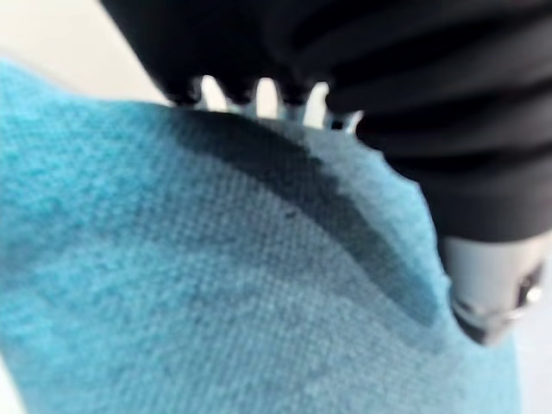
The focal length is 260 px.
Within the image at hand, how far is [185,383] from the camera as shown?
0.068 metres

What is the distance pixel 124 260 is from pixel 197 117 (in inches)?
2.06

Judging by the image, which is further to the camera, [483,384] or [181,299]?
[483,384]

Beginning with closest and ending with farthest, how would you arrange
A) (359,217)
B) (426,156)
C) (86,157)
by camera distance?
(426,156), (86,157), (359,217)

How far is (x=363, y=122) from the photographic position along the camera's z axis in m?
0.069

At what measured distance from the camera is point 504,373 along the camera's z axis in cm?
12.8

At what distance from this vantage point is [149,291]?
0.073 m

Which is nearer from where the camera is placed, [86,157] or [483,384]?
[86,157]

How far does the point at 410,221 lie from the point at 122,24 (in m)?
0.121

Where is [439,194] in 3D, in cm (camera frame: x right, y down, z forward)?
(3.8, -0.5, 6.1)

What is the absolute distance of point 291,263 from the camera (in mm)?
89

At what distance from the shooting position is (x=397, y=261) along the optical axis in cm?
10.8

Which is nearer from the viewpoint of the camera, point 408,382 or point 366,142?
point 366,142

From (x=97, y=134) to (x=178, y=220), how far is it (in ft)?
0.127

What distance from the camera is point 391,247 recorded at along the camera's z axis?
0.109 meters

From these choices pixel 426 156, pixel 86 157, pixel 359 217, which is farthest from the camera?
pixel 359 217

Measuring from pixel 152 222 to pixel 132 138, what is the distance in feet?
0.096

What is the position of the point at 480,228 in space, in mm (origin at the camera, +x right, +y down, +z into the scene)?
(46, 3, 60)

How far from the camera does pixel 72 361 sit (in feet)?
0.227

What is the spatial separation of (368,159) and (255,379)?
3.70 inches

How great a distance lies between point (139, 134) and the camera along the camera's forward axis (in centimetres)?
8.4

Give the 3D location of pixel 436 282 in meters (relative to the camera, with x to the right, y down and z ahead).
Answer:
(0.064, 0.028, 0.107)

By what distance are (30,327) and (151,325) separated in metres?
0.035
